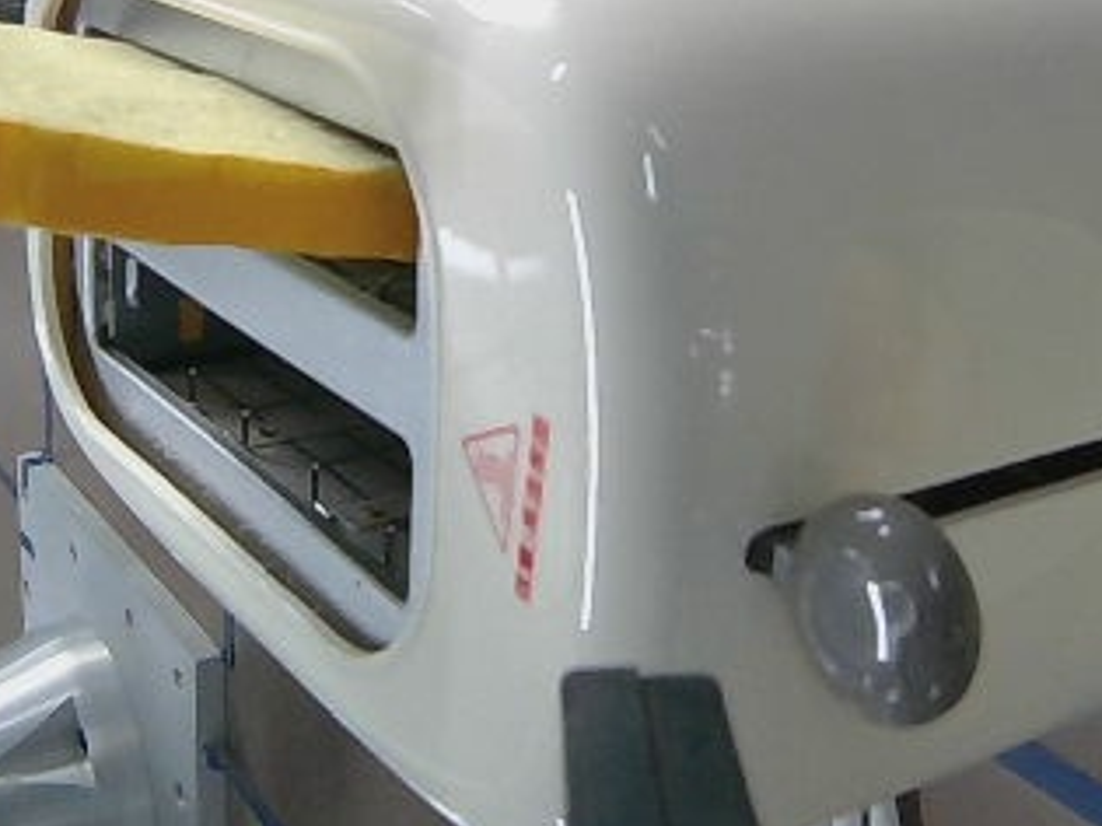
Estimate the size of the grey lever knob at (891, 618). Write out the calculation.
True size ≈ 2.4 cm
Edge pixels: (835, 505), (940, 715)
Size in pixels = √((940 − 835)² + (715 − 505)²) = 235 px
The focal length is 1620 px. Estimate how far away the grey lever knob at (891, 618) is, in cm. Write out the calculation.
Distance = focal length × true size ÷ size in pixels = 1620 × 2.4 ÷ 235 = 16.5 cm
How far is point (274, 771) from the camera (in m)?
0.698
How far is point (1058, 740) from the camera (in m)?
0.339
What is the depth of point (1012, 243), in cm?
20.0
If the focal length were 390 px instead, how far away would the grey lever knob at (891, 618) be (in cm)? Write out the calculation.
Distance = focal length × true size ÷ size in pixels = 390 × 2.4 ÷ 235 = 4.0 cm
